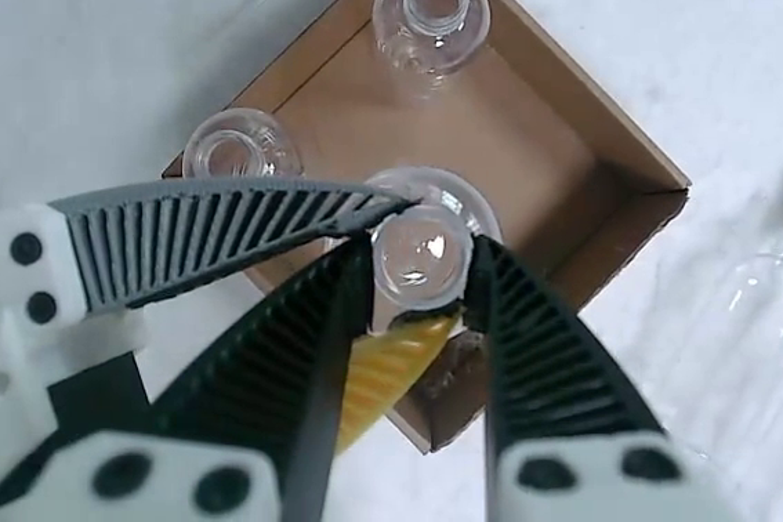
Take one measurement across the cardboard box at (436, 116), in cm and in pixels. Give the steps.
Physical size ≈ 16.5 cm
Opposite edges: (329, 8), (603, 285)
Size in pixels = √((603 - 329)² + (285 - 8)²) = 390 px
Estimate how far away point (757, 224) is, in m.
0.308
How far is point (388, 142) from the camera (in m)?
0.303
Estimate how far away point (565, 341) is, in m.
0.101
